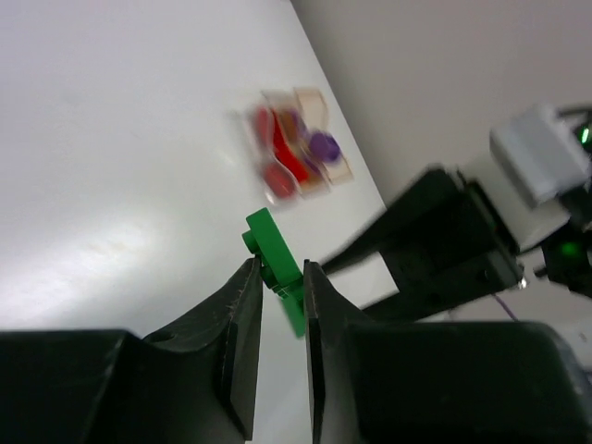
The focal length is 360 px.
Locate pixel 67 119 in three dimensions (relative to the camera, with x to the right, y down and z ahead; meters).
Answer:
(-0.231, -0.102, 0.359)

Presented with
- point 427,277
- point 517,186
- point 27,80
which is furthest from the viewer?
point 27,80

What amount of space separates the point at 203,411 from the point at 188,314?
1.24 inches

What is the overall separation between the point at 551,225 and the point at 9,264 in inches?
15.20

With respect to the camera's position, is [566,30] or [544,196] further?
[566,30]

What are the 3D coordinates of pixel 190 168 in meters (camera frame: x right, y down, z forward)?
(-0.138, -0.067, 0.456)

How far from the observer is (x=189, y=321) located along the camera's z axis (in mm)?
84

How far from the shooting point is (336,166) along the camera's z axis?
72.3 centimetres

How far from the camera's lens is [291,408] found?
1.579ft

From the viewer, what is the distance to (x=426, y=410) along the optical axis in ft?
0.10

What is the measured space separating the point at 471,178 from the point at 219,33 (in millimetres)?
499

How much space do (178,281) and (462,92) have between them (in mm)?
640

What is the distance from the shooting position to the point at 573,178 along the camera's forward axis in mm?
146

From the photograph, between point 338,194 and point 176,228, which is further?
point 338,194

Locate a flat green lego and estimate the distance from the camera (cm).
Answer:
[274,265], 13.8 cm

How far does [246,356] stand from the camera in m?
0.10

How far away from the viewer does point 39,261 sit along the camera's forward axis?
0.31 meters

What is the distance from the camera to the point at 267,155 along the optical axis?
526 millimetres
